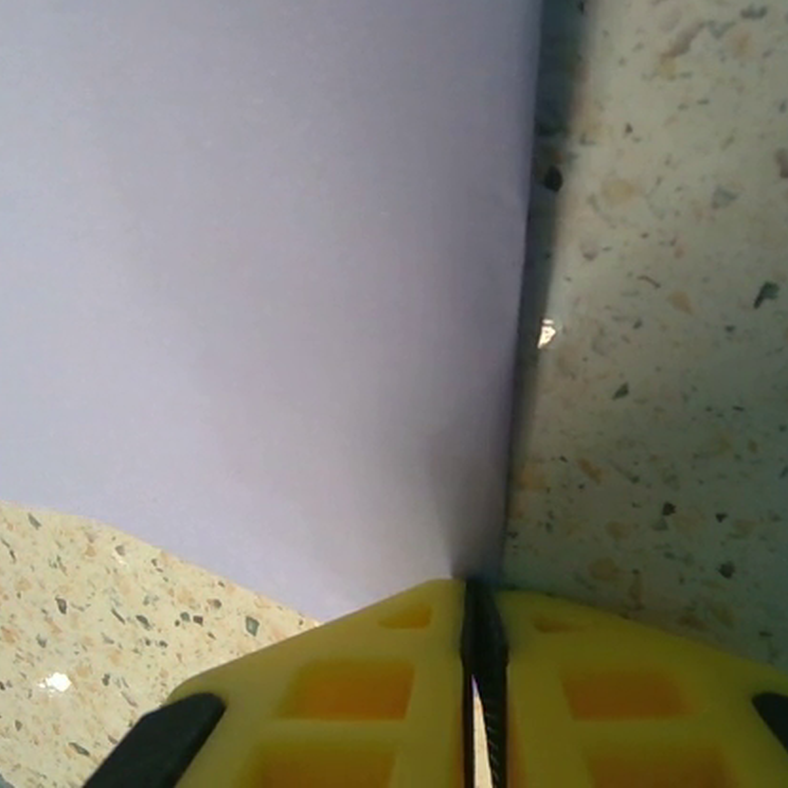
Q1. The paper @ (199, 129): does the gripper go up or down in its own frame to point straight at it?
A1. up

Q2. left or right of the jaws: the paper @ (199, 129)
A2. left

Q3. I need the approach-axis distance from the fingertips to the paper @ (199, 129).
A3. 1.8 cm

